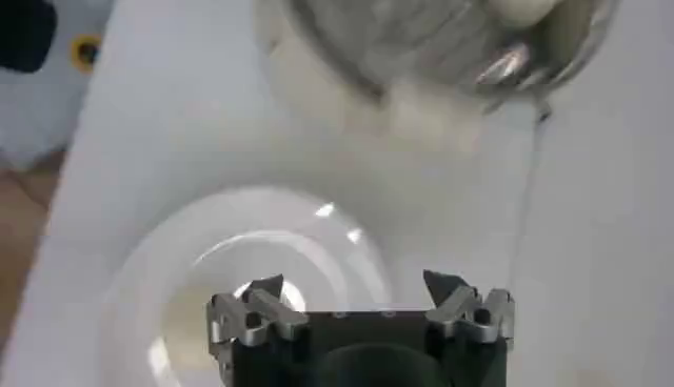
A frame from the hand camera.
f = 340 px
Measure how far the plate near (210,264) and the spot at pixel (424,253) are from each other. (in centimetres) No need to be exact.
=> 27 centimetres or so.
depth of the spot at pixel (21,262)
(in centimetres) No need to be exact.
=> Estimated at 88 centimetres.
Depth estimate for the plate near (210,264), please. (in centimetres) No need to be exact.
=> That's 37 centimetres.
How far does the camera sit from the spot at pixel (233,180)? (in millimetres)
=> It's about 385 millimetres away.
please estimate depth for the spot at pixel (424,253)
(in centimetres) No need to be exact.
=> Somewhere near 47 centimetres.
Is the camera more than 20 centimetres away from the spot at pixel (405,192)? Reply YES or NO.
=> YES.
